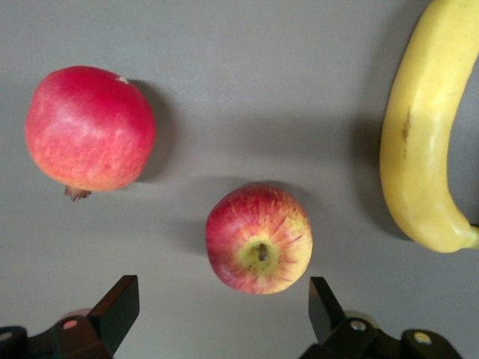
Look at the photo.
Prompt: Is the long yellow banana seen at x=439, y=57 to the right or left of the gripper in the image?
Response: right

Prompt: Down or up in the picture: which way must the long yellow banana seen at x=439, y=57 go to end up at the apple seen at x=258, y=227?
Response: down

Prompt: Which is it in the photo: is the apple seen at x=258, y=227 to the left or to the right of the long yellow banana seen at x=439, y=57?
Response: left

